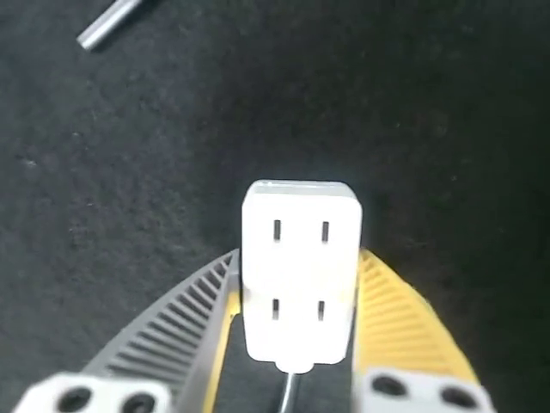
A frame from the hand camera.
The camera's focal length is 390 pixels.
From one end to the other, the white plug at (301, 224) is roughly 6 centimeters.
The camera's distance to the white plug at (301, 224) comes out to 11 centimeters.
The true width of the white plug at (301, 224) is 3 centimeters.
